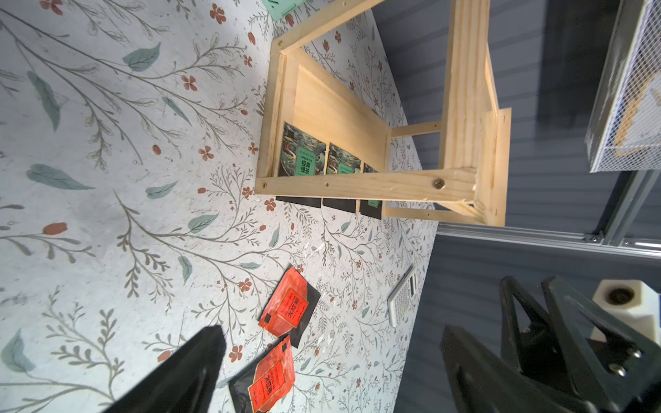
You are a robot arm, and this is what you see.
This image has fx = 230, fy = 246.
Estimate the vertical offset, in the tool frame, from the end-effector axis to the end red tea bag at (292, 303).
down: 7.0 inches
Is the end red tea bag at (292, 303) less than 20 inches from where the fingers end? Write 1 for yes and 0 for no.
1
